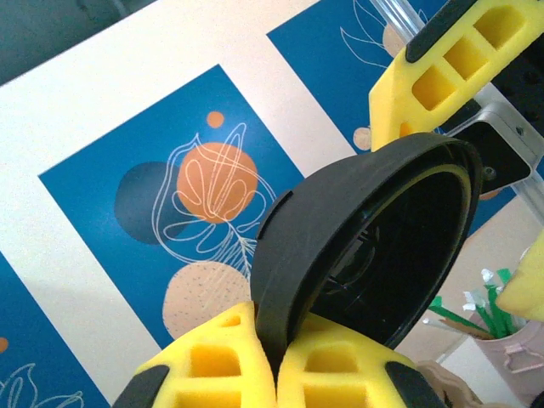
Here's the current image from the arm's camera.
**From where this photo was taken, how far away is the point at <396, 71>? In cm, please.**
about 10.4 centimetres

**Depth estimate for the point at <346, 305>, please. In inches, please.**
about 5.2 inches

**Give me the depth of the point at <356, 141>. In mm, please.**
about 720 millimetres

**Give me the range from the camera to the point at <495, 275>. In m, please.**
about 0.415 metres

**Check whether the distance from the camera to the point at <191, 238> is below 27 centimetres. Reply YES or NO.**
NO

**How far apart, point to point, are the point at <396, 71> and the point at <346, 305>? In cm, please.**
about 8.7 centimetres

